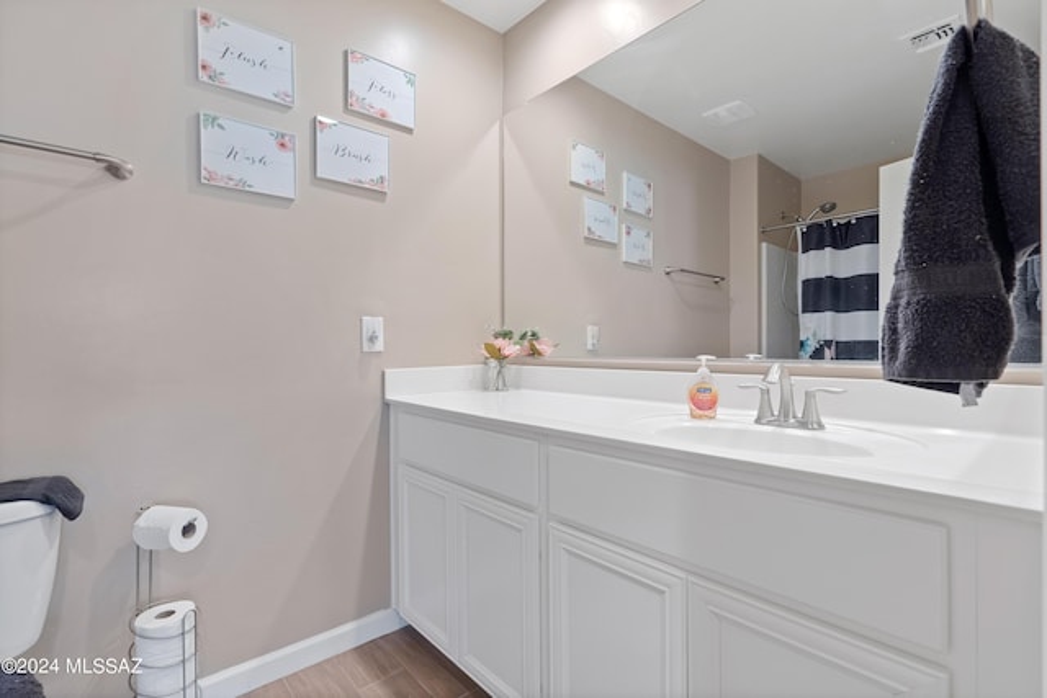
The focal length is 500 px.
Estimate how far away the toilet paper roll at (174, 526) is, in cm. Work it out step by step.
Edge pixels: (132, 526), (207, 531)
Physical size ≈ 17.8 cm
Size in the image = √((207 − 132)² + (531 − 526)²) = 75 px
Distance from the camera = focal length × physical size ÷ size in the image = 500 × 17.8 ÷ 75 = 118.7 cm
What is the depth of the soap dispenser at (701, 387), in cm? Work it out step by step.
Edge pixels: (703, 355), (703, 419)
Physical size ≈ 16.1 cm
Size in the image = 419 − 355 = 64 px
Distance from the camera = focal length × physical size ÷ size in the image = 500 × 16.1 ÷ 64 = 125.8 cm
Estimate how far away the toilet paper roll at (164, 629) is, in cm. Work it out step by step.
Edge pixels: (164, 602), (164, 666)
Physical size ≈ 15.1 cm
Size in the image = 666 − 602 = 64 px
Distance from the camera = focal length × physical size ÷ size in the image = 500 × 15.1 ÷ 64 = 118.0 cm
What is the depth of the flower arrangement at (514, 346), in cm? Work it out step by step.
Edge pixels: (482, 346), (555, 346)
Physical size ≈ 27.6 cm
Size in the image = 555 − 482 = 73 px
Distance from the camera = focal length × physical size ÷ size in the image = 500 × 27.6 ÷ 73 = 189.0 cm
